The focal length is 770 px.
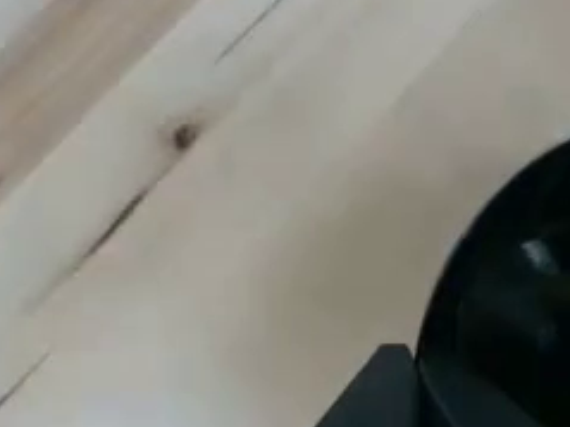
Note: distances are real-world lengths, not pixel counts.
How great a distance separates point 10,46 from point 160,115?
31mm

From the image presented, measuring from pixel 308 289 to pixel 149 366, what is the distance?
36mm

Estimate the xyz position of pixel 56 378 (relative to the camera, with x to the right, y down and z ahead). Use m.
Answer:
(-0.046, 0.034, 0.160)

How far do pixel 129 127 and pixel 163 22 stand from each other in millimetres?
22

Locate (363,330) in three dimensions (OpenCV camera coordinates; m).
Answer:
(0.017, 0.025, 0.161)

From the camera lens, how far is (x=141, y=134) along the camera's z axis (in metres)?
0.158

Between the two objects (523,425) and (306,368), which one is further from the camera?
(306,368)

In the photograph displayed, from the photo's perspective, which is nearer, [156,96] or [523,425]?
[523,425]

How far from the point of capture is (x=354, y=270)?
0.525 ft

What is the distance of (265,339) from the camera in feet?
0.527

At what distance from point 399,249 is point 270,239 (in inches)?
1.06

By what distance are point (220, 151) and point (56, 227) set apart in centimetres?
3.6

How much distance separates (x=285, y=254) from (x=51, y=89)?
5.6 centimetres

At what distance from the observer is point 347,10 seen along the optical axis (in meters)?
0.157

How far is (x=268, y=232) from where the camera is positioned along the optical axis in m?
0.159

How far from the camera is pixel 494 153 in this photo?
159 millimetres

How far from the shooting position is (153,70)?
15.7cm

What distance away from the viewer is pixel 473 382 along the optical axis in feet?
0.295

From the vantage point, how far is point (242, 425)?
0.530 ft

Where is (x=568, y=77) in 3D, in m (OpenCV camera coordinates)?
(0.060, -0.028, 0.159)
